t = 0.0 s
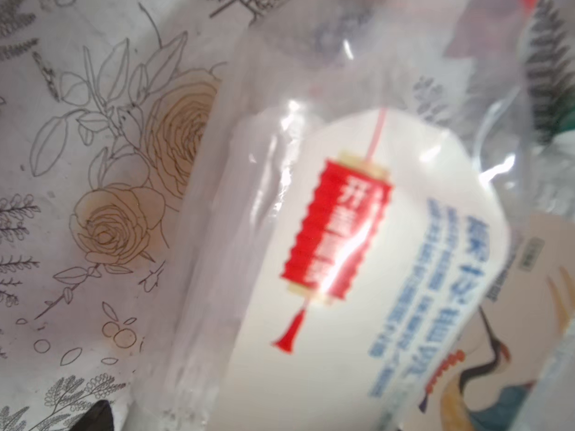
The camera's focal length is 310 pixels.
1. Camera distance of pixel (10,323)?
Approximately 0.099 metres
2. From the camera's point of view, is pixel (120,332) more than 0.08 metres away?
Yes
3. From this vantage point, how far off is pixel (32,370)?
Approximately 0.104 metres
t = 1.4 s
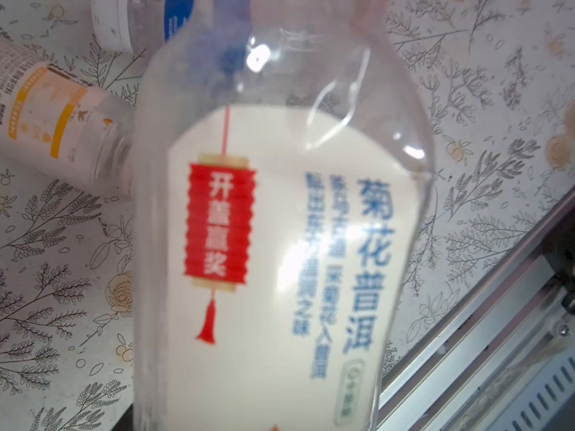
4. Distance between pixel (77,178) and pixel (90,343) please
Approximately 0.108 metres
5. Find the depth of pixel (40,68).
Approximately 0.151 metres
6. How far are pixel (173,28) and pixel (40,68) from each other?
Approximately 0.074 metres
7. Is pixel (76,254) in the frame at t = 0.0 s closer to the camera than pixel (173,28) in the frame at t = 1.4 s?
Yes
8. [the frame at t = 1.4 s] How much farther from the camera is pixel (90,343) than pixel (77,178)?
Approximately 0.026 metres
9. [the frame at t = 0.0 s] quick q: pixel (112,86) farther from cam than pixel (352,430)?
Yes
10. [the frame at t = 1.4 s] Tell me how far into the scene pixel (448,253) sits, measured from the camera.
Approximately 0.291 metres
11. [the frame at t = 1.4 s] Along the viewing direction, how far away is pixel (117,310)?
Approximately 0.200 metres
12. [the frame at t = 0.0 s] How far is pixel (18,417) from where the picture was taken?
Approximately 0.107 metres
